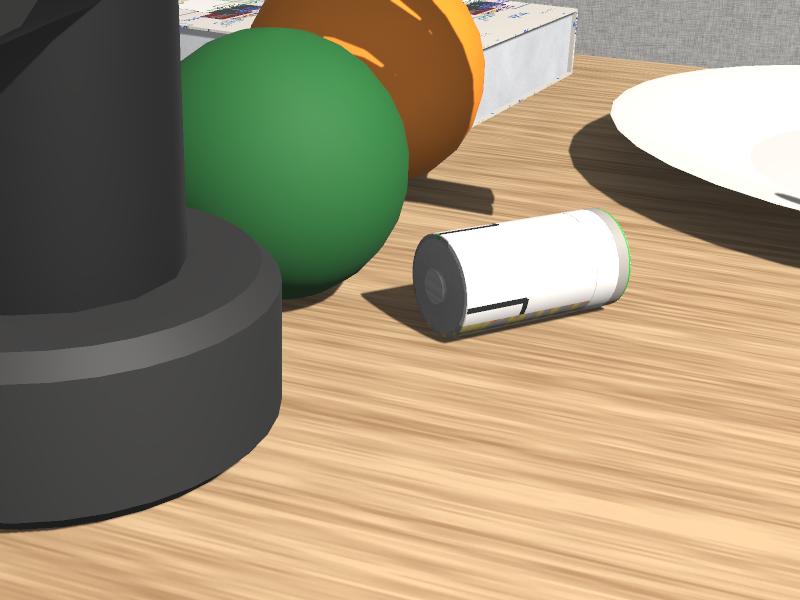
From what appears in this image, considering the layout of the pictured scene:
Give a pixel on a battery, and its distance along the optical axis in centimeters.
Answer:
[519,271], 28.3 centimeters

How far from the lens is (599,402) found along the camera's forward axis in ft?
0.862

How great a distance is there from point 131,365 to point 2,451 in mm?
26

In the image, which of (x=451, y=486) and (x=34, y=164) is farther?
(x=451, y=486)

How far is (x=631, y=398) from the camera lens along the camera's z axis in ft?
0.870

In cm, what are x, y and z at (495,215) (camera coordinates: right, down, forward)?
(3.1, -2.7, 37.9)

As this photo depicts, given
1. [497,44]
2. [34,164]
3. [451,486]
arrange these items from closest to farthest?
1. [34,164]
2. [451,486]
3. [497,44]

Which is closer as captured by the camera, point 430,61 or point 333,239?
point 333,239

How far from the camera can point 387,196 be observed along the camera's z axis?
11.25 inches

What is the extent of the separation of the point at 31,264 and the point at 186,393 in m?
0.035

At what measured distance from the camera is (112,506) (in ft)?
0.683

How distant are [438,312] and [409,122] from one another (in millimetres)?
95

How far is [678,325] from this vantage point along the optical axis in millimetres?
304

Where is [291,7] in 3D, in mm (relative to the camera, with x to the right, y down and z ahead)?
(-34, -91, 365)

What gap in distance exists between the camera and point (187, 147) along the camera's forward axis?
0.271 metres

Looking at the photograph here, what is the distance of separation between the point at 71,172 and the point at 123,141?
0.011 m

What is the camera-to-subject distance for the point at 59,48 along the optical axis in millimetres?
194

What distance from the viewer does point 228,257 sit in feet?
0.786
